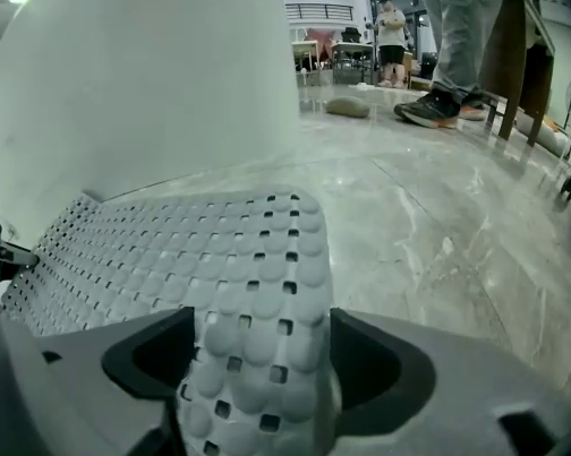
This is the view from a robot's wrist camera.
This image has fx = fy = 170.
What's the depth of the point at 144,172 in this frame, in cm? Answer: Roughly 26.8 cm from the viewpoint.
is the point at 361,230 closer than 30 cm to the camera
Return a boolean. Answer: true
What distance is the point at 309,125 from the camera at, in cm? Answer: It's 44.6 cm away.
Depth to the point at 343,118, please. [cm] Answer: It's roughly 48.8 cm from the lens.
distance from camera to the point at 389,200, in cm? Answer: 18.6 cm, roughly.
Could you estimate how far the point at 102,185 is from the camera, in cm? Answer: 25.6 cm or so.
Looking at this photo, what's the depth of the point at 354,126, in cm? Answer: Roughly 41.4 cm from the viewpoint.
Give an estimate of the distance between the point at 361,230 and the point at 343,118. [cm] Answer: Close to 49.7 cm.
